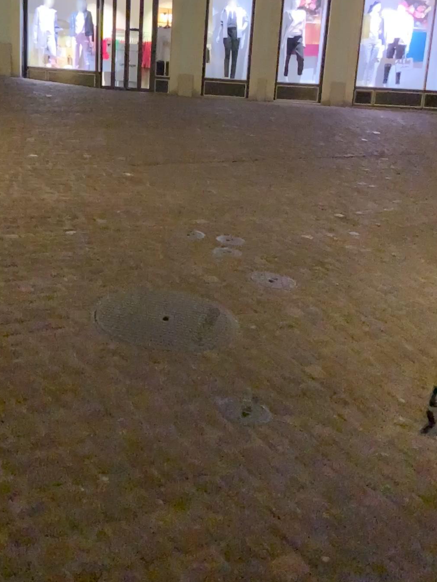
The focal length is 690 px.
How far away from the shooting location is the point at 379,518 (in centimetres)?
214

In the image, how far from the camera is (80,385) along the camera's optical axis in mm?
2670

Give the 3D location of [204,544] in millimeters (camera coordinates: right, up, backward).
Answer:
(-39, -695, -1942)

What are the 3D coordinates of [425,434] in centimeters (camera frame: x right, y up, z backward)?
(79, -55, -270)

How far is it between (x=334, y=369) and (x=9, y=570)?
5.71ft

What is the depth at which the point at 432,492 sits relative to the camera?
2.32 m

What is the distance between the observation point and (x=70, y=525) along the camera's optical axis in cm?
195

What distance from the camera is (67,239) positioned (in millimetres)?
4277

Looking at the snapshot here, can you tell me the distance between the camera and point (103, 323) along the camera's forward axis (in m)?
3.22

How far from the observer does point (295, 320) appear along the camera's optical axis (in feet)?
11.7

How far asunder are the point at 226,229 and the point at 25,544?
3259mm

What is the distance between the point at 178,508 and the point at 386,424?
3.34 ft

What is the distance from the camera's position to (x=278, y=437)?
2.52m

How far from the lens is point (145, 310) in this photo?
3.43m

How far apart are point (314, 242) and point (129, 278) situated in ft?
5.06

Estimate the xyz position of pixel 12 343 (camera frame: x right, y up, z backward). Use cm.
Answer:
(-87, -22, -291)

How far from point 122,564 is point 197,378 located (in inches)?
43.4
